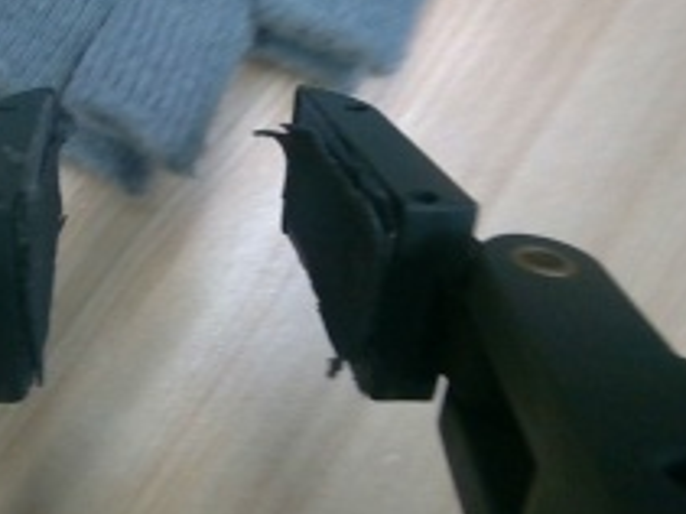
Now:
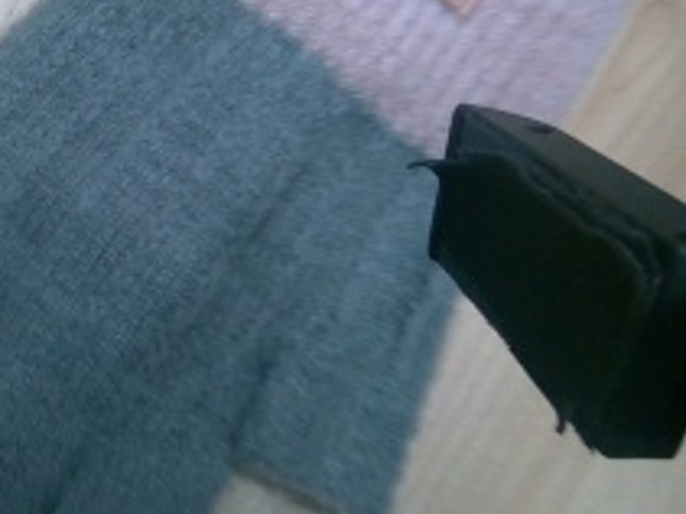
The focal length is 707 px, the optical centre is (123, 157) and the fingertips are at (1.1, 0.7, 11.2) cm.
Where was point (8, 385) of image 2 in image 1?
out of view
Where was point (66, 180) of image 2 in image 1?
out of view
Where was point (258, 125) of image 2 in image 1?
out of view
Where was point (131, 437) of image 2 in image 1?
out of view
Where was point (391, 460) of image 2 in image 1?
[403, 13]
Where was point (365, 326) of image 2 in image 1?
out of view
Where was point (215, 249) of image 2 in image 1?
out of view
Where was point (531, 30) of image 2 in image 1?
out of view
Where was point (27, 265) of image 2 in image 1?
out of view
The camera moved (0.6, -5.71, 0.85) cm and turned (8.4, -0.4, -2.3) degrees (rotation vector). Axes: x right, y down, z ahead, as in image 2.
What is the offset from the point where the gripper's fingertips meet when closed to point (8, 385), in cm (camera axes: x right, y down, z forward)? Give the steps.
Match in image 1: out of view, so can't triangulate
Depth by eye ≈ 12.4 cm
Right of the camera = (x − centre x) × depth / focal length = (8 − 123) × 12.4 / 707 = -2.0 cm
Down from the camera = (y − centre y) × depth / focal length = (385 − 157) × 12.4 / 707 = 4.0 cm
Offset = (right, down, depth) − fingertips = (-2.0, 4.0, 12.4) − (1.1, 0.7, 11.2) = (-3.1, 3.3, 1.2) cm
Between the fingers? no
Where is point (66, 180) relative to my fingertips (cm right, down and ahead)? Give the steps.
Match in image 1: out of view, so can't triangulate
Depth by eye ≈ 13.4 cm
Right of the camera = (x − centre x) × depth / focal length = (66 − 123) × 13.4 / 707 = -1.1 cm
Down from the camera = (y − centre y) × depth / focal length = (180 − 157) × 13.4 / 707 = 0.4 cm
Offset = (right, down, depth) − fingertips = (-1.1, 0.4, 13.4) − (1.1, 0.7, 11.2) = (-2.2, -0.3, 2.2) cm
Between the fingers? no
